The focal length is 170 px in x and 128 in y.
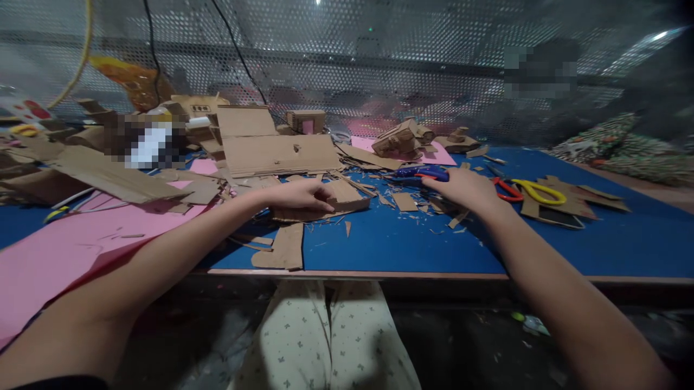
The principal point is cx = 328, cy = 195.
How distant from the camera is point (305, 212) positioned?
300 millimetres

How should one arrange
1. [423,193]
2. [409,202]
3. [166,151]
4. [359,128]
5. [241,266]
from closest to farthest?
[241,266], [409,202], [423,193], [166,151], [359,128]

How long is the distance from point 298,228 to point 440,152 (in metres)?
0.554

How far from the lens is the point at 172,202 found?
0.296 m

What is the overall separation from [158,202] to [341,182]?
33.5 cm

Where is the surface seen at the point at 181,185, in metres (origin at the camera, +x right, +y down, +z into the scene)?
(-0.278, -0.025, 0.327)

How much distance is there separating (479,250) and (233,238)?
0.377m

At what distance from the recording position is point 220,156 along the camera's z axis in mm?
416

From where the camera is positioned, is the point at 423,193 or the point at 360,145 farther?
the point at 360,145

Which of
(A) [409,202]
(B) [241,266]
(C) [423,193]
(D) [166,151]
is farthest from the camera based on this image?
(D) [166,151]

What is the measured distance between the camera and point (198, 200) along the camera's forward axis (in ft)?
0.981

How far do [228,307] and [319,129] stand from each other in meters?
1.131

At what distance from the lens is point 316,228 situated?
28.1 cm

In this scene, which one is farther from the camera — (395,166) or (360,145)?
(360,145)

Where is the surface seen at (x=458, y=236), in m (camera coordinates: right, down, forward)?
(0.219, 0.091, 0.289)

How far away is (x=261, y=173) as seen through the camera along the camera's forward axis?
1.213ft

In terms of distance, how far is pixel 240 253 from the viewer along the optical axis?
0.781ft

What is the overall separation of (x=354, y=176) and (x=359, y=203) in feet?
0.492

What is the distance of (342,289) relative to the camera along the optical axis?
52.1cm

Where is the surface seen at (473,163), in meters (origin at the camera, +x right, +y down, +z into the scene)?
(0.449, -0.130, 0.534)

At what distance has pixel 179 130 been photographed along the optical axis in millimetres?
475

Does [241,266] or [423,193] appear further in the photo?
[423,193]

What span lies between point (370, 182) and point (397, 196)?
0.082 metres
